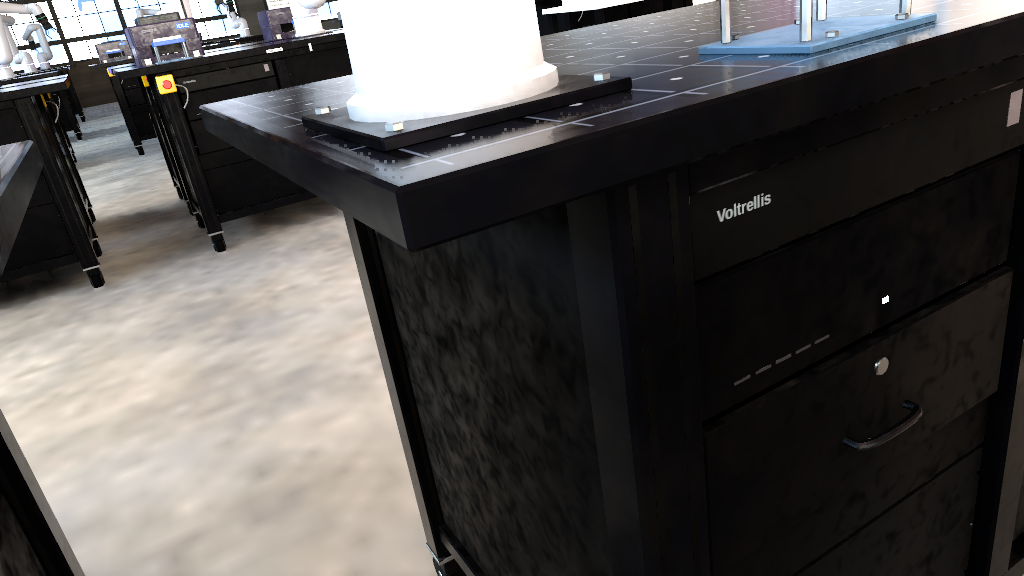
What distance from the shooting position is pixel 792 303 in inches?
25.71

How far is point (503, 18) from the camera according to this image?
51.6 cm

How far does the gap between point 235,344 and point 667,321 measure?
2480 mm

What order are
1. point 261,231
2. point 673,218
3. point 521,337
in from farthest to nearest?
point 261,231
point 521,337
point 673,218

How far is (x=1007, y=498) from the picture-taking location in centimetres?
96.8

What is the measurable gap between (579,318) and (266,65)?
143.95 inches

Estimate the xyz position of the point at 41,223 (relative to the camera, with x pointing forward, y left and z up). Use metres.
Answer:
(3.484, 2.312, 0.317)

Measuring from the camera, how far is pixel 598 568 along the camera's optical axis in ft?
2.54

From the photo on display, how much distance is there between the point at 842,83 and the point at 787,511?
433 millimetres

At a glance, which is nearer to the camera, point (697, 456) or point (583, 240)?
point (583, 240)

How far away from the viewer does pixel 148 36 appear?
3780 millimetres

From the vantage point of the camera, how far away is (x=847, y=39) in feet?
1.96

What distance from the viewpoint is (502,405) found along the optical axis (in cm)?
86.9

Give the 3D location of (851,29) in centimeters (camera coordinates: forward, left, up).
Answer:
(62.8, -30.1, 22.9)

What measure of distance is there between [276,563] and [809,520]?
1.22 metres

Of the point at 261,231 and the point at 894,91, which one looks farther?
the point at 261,231

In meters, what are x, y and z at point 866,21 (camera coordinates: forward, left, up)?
(0.665, -0.332, 0.250)

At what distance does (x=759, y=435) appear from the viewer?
2.194 feet

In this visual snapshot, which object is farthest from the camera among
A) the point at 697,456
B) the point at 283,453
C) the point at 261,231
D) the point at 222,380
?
the point at 261,231

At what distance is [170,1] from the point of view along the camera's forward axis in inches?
186.70

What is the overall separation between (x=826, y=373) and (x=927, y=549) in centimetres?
43.8

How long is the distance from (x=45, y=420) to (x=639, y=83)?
252.8 cm

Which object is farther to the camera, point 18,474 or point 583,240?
point 18,474
